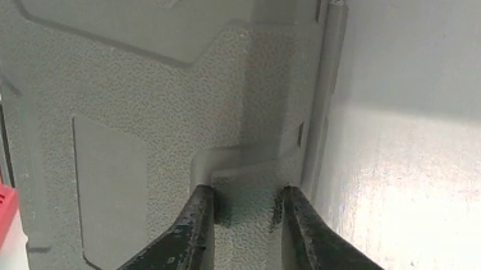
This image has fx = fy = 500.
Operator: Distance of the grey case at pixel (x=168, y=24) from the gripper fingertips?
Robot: About 0.055 m
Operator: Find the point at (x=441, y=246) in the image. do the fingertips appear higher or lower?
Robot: Higher
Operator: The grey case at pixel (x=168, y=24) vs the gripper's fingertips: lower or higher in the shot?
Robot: Higher
